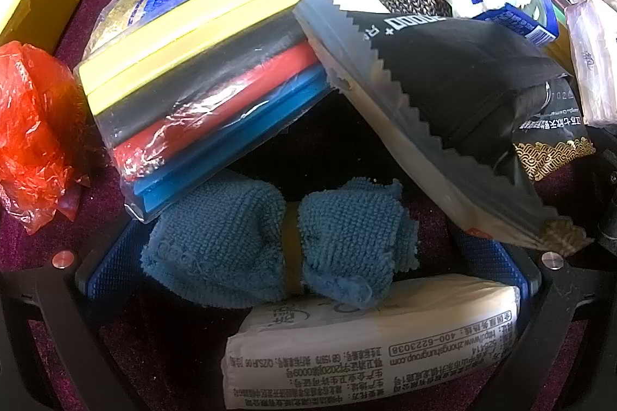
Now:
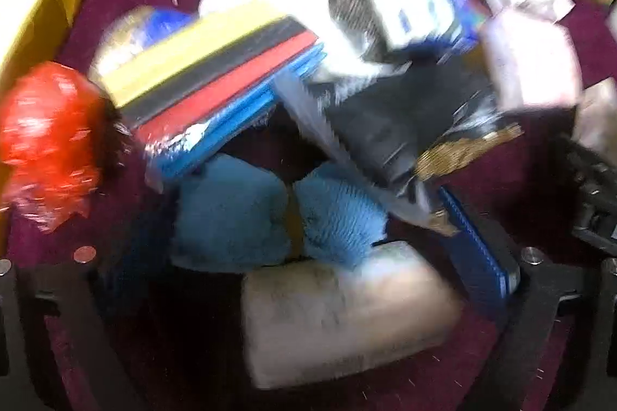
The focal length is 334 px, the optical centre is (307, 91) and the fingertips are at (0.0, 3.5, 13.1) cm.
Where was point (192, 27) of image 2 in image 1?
[192, 2]
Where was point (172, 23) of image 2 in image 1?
out of view
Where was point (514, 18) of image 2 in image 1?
[602, 7]
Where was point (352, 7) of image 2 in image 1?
out of view
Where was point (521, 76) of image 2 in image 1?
[615, 78]
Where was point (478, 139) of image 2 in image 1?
[555, 146]
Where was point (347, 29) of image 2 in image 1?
[397, 4]
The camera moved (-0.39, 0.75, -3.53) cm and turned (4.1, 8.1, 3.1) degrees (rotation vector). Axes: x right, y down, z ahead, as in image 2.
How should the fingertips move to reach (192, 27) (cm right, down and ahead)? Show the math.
Match in image 1: (192, 2)
Lens distortion: small
Corrected for the turn = (192, 2) rotated by (-4.1, -8.1, -3.1) degrees = (134, 30)
Parallax in x = 134 − 192 = -58 px
Pixels from centre = 134 − 307 = -173 px
Depth = (focal length × move right − pixels from centre × move ahead) ÷ parallax = (334 × (-0.39) − (-173) × (-3.53)) ÷ (-58) = (-130.26 − 610.69) ÷ (-58) = -740.95 ÷ (-58) = 12.8 cm
Right of the camera ≈ -4.7 cm
Down from the camera ≈ -2.6 cm
From the fingertips = (right, down, depth) − fingertips = (-4.7, -2.6, 12.8) − (0.0, 3.5, 13.1) = (-4.7, -6.1, -0.3) cm
Would closing now pinch that exact spot? no
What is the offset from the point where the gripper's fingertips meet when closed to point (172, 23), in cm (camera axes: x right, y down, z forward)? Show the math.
Match in image 1: out of view, so can't triangulate
Depth ≈ 14.9 cm
Right of the camera ≈ -6.5 cm
Down from the camera ≈ -3.3 cm
From the fingertips = (right, down, depth) − fingertips = (-6.5, -3.3, 14.9) − (0.0, 3.5, 13.1) = (-6.5, -6.8, 1.8) cm
Would closing now pinch that exact spot? no
